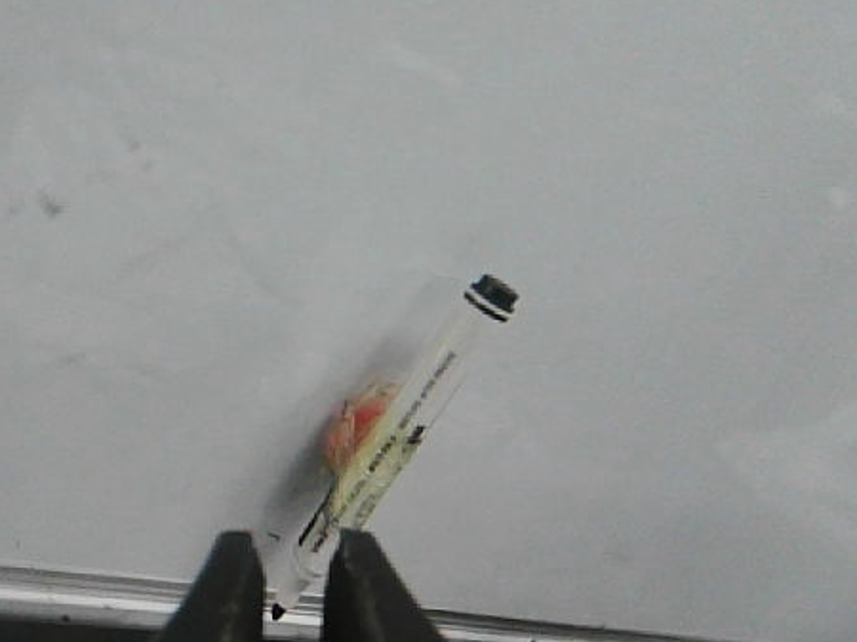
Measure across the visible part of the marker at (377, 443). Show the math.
Physical span: about 2.7 cm
Opposite edges: (340, 416), (407, 464)
Span in pixels = sqrt((407 - 340)^2 + (464 - 416)^2) = 82 px
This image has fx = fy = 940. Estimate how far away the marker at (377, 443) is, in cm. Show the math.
Depth = focal length * physical span / span in pixels = 940 * 2.7 / 82 = 31.0 cm
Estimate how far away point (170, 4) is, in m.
0.23
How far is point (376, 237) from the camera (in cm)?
27.6
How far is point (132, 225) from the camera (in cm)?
25.3
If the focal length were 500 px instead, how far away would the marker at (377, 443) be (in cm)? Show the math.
Depth = focal length * physical span / span in pixels = 500 * 2.7 / 82 = 16.5 cm
